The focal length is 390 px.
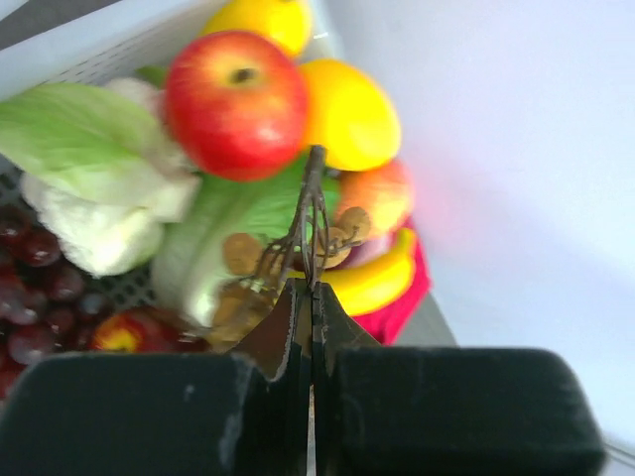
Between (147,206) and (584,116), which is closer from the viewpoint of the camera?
(147,206)

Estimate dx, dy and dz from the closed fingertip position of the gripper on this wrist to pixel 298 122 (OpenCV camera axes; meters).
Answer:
(-0.007, -0.079, 0.053)

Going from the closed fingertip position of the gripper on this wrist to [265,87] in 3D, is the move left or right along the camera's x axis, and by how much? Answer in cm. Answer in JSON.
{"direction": "left", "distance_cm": 2.3}

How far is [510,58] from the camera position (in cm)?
29.7

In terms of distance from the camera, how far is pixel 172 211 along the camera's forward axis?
0.236 m

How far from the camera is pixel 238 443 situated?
0.033m

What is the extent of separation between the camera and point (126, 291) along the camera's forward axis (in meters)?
0.261

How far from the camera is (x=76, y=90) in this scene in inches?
6.78

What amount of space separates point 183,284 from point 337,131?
0.144m

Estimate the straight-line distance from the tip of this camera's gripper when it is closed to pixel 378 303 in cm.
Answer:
17.4

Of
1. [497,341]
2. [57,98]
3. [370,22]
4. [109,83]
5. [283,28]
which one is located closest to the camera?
[57,98]

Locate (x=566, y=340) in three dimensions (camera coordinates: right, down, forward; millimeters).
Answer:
(396, 161, 617)

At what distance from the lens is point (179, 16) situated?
0.203 meters

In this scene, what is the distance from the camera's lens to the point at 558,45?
0.273m

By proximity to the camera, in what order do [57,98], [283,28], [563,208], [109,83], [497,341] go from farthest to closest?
[497,341] > [563,208] > [283,28] > [109,83] > [57,98]

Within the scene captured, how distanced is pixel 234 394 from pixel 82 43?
194 millimetres

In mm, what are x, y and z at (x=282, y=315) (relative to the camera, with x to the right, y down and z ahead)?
(-10, 20, 104)

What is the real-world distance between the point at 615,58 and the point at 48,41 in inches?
13.09

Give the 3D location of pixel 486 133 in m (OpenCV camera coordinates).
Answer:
(0.159, -0.101, 0.366)

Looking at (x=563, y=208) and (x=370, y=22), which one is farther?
(x=563, y=208)

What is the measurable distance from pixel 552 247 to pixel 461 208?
11.1 centimetres

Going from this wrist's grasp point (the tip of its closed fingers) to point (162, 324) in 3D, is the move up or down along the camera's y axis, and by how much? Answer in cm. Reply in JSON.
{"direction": "down", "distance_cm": 3.1}

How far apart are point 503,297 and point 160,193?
55.3 centimetres

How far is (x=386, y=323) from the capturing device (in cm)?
52.7

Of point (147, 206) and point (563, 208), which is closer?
point (147, 206)

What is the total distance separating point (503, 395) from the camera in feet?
0.106

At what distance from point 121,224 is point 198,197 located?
6.4cm
